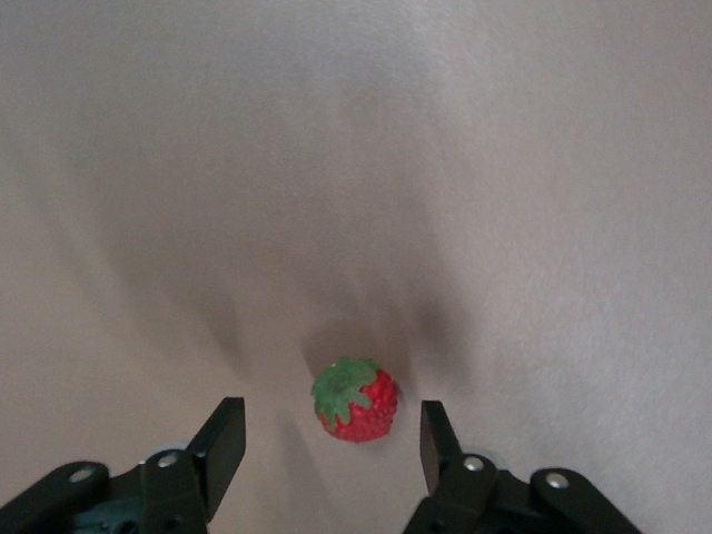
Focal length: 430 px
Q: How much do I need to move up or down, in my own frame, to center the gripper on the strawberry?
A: Up 19 mm
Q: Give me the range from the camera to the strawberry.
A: Approx. 154 mm
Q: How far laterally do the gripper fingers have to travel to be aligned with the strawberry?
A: Right 8 mm
